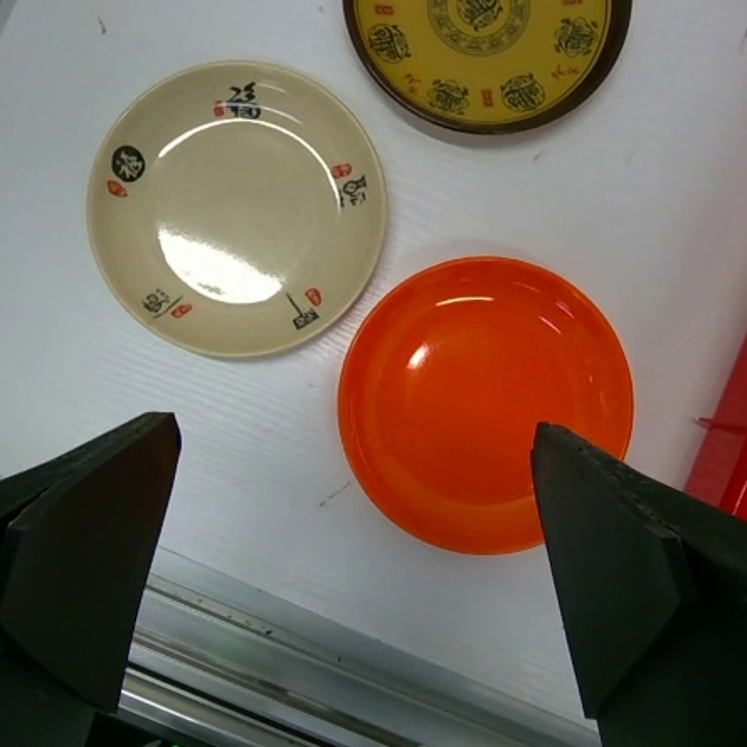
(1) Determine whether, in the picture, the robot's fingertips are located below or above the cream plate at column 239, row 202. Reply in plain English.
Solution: The robot's fingertips appear below the cream plate at column 239, row 202 in the picture.
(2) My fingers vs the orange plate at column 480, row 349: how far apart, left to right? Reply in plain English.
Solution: Relative to the jaws, the side-to-side position of the orange plate at column 480, row 349 is 0.059m to the right.
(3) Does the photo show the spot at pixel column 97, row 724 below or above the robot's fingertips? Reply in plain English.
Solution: In the photo, the spot at pixel column 97, row 724 is below the robot's fingertips.
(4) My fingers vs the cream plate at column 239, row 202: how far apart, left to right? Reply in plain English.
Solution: Relative to the jaws, the side-to-side position of the cream plate at column 239, row 202 is 0.067m to the left.
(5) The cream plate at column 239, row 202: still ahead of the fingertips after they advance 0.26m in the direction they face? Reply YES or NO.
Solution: NO
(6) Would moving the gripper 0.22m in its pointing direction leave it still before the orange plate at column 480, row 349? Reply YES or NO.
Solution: NO
